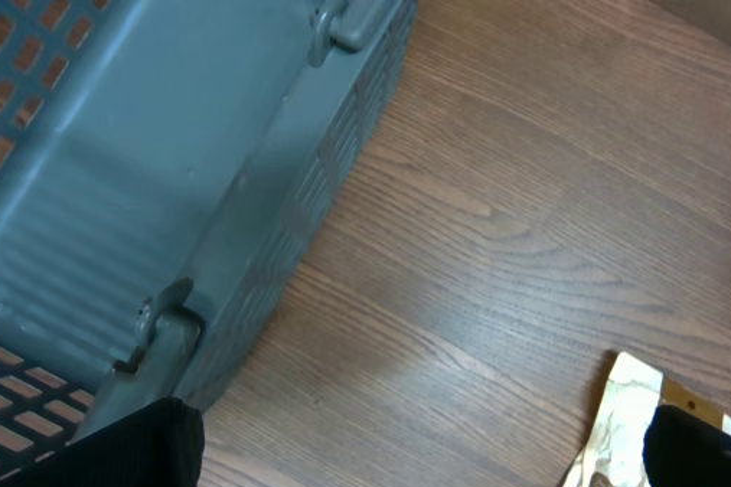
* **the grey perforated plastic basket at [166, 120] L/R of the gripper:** left
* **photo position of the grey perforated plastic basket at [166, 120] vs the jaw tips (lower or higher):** higher
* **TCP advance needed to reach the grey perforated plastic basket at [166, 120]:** 34.2 cm
